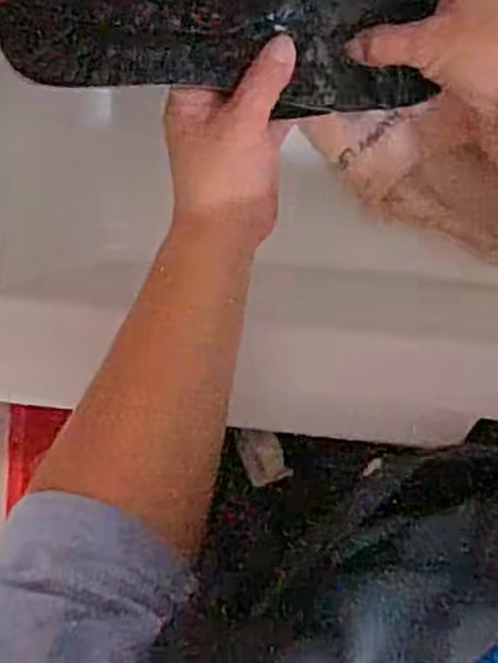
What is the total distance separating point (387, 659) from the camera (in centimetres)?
26.0

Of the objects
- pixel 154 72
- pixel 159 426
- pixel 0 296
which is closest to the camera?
pixel 159 426

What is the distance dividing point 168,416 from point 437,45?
234mm

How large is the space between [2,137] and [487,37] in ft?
1.050

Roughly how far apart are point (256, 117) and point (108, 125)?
17.5 centimetres

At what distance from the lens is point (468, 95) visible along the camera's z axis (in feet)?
1.288

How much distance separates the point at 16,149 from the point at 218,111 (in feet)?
0.588

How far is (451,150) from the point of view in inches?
21.45

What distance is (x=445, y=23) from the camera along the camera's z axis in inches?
15.30

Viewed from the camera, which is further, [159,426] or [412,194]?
[412,194]

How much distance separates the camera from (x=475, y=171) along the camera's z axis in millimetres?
542

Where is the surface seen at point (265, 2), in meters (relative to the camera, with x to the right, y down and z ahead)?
(0.009, -0.183, 0.410)

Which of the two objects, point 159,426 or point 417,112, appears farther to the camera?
point 417,112

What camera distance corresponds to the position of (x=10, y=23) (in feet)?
1.245

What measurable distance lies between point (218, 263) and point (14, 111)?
21.7cm

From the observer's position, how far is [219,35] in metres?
0.412

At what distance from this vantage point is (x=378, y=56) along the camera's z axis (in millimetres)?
412

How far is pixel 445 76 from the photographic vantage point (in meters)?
0.395

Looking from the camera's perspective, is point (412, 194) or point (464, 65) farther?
point (412, 194)

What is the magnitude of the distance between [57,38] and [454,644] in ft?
1.071

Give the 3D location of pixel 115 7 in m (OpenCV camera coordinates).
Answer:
(-0.072, -0.173, 0.396)

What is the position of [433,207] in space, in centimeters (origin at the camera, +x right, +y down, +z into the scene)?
(13.6, -9.2, 56.4)

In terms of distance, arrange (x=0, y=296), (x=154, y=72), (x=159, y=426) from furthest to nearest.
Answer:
(x=0, y=296)
(x=154, y=72)
(x=159, y=426)
